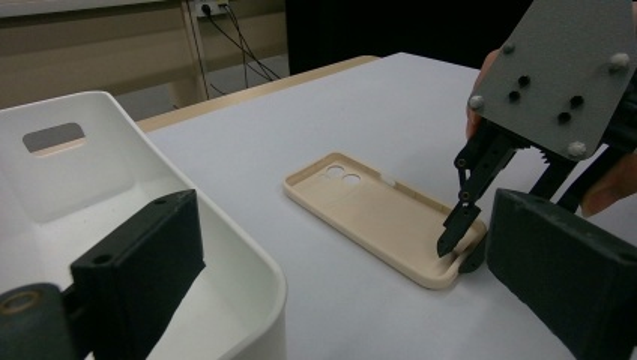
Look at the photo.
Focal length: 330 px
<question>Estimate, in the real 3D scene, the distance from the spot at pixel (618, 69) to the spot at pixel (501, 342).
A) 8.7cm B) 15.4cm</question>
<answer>B)</answer>
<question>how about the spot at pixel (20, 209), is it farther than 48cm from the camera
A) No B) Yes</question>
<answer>A)</answer>
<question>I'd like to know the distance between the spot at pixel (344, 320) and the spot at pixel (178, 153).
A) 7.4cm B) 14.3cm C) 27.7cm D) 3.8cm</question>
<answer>C)</answer>
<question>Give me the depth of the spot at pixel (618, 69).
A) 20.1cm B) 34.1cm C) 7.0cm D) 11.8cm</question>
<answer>D)</answer>
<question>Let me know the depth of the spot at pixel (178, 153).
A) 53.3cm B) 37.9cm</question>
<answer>B)</answer>
